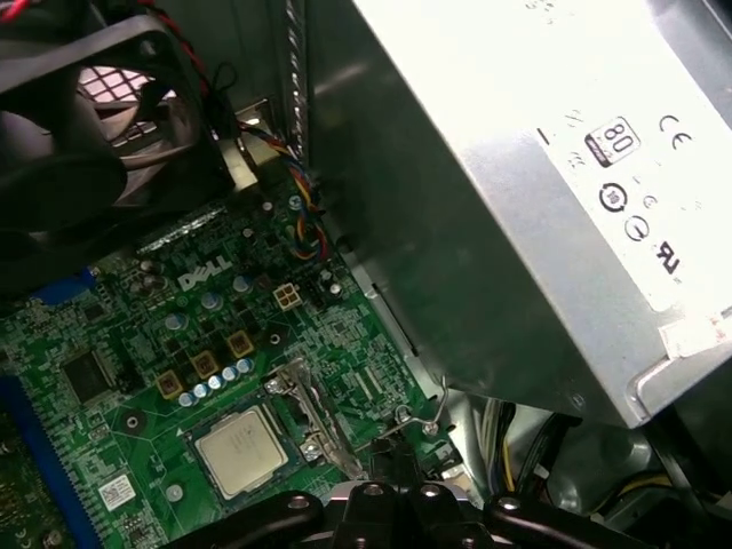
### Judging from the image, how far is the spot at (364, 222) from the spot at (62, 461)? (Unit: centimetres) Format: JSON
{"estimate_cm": 17.5}

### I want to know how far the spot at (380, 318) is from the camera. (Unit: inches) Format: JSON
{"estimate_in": 9.3}

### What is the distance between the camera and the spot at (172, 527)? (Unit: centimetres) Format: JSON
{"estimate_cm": 20.4}

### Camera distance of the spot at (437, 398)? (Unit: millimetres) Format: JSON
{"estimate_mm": 237}

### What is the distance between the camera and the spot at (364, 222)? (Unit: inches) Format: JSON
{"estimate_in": 7.6}

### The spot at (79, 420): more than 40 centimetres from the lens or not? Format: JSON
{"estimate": false}

